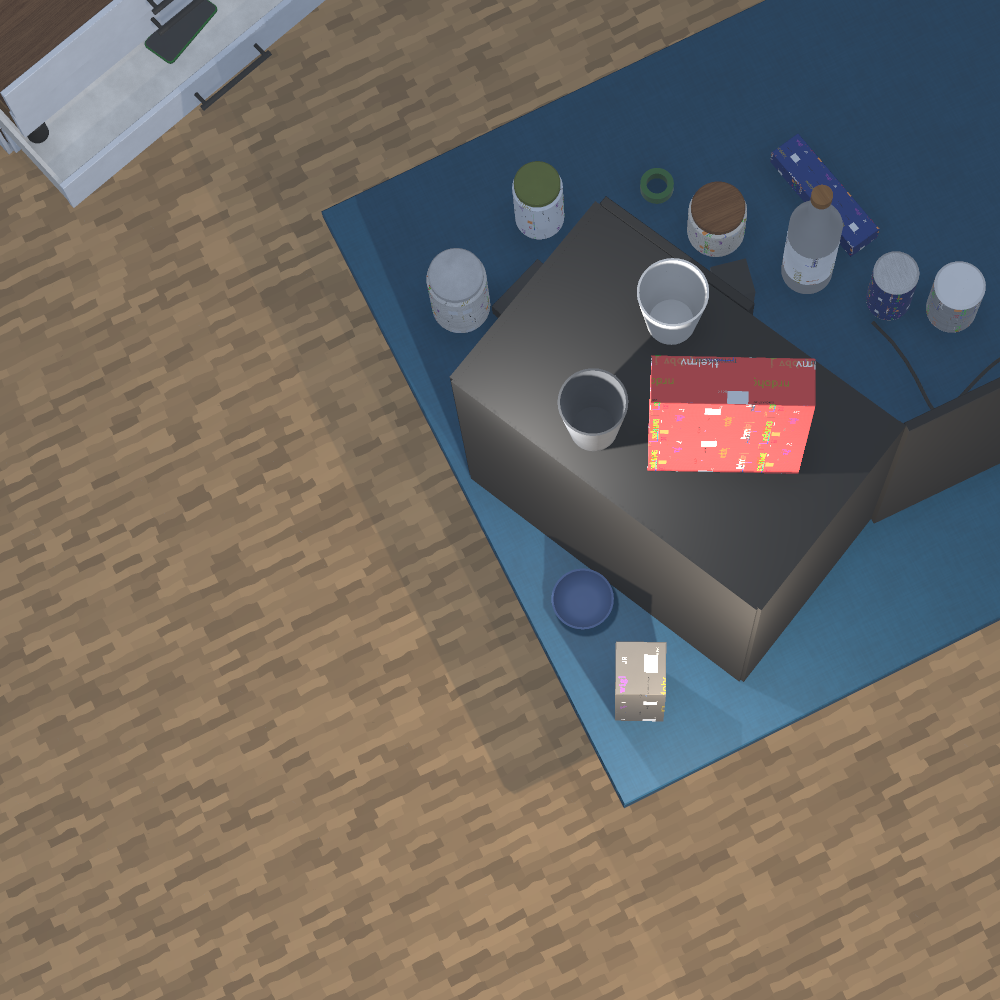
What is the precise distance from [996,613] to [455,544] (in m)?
1.193

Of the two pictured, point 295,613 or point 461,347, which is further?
point 295,613

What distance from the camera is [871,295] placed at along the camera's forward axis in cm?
377.8

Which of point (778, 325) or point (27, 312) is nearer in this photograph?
point (778, 325)

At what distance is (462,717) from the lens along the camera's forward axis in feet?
14.809

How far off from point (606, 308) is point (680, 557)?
1.120 ft

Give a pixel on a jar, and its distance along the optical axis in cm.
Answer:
(538, 200), 375.0 cm

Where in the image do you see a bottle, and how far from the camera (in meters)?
(812, 243), 3.655 meters

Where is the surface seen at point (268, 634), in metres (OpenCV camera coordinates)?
(-0.409, 0.238, 4.568)

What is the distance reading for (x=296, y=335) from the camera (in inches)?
185.44

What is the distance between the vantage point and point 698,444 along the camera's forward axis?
3172 mm

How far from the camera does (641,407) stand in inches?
130.61

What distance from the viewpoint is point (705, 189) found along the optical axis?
12.417ft

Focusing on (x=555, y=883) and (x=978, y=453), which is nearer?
(x=978, y=453)

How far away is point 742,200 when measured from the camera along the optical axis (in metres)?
3.778

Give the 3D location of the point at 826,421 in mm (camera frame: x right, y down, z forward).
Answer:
(417, -100, 3302)

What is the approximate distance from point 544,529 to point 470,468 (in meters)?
0.139

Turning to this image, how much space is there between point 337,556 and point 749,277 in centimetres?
112.1

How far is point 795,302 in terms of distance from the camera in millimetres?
3841
